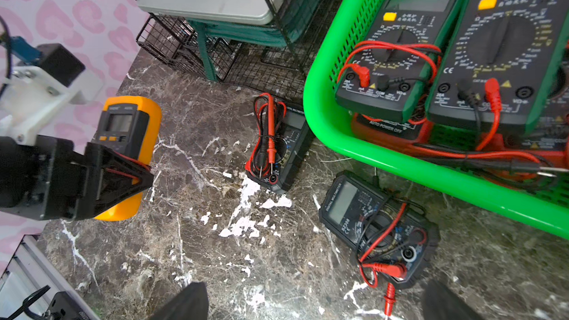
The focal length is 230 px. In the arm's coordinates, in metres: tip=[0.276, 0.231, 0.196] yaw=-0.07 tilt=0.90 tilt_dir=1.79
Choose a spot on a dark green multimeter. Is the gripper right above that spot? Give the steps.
Dark green multimeter: pixel (420, 8)
Spot straight below the gripper: (371, 277)
Gap right in the image ≈ 0.083 m
Gap up in the image ≈ 0.247 m
Image right, in the arm's axes = (cos(yaw), sin(yaw)) = (cos(-0.07), sin(-0.07)) = (0.998, -0.070)
Image up, in the arm's axes = (-sin(yaw), cos(yaw)) = (0.070, 0.998)
Move = gap right * image right + gap up * image up = 0.083 * (0.998, -0.070) + 0.247 * (0.070, 0.998) = (0.100, 0.241) m
New position = tip + move = (0.276, 0.231) + (0.100, 0.241) = (0.376, 0.472) m
Distance to move = sqrt(0.100^2 + 0.241^2) = 0.261 m
Lined up (within 0.02 m)? 0.261 >= 0.02, so no
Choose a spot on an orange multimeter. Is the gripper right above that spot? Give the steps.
Orange multimeter: pixel (130, 117)
Spot straight below the gripper: (371, 277)
Gap right in the image ≈ -0.241 m
Gap up in the image ≈ 0.155 m
Image right, in the arm's axes = (cos(yaw), sin(yaw)) = (cos(-0.07), sin(-0.07)) = (0.998, -0.070)
Image up, in the arm's axes = (-sin(yaw), cos(yaw)) = (0.070, 0.998)
Move = gap right * image right + gap up * image up = -0.241 * (0.998, -0.070) + 0.155 * (0.070, 0.998) = (-0.230, 0.172) m
New position = tip + move = (0.276, 0.231) + (-0.230, 0.172) = (0.046, 0.403) m
Distance to move = sqrt((-0.230)^2 + 0.172^2) = 0.287 m
Lined up (within 0.02 m)? 0.287 >= 0.02, so no
